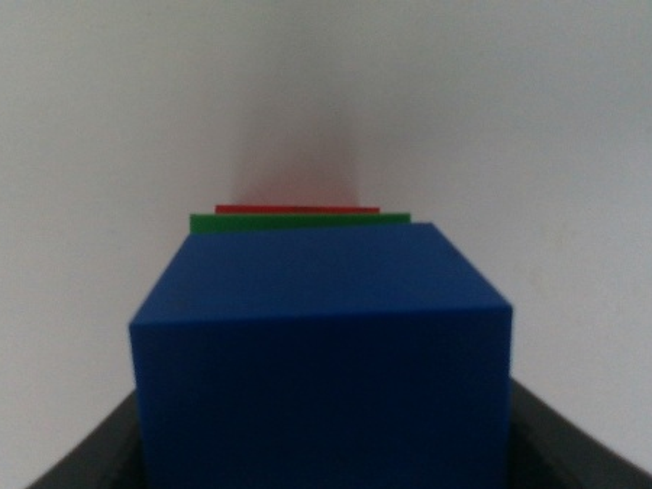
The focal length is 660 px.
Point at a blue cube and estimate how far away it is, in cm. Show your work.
Position in the image: (320, 333)
Edges: (136, 372), (507, 372)
Span in pixels = 507 − 136 = 371 px
Actual span ≈ 5.4 cm
Depth = focal length × actual span / span in pixels = 660 × 5.4 / 371 = 9.6 cm
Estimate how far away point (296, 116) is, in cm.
23.8
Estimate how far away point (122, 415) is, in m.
0.101
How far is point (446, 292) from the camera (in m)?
0.104
